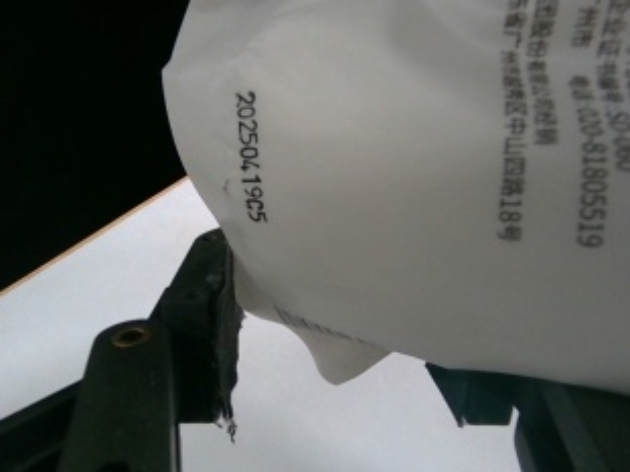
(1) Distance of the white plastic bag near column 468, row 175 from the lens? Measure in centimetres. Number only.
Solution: 5.7
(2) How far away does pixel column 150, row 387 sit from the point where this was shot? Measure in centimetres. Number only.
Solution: 5.9
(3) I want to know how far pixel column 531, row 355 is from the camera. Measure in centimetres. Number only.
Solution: 6.4
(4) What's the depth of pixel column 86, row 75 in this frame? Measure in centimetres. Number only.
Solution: 87.6
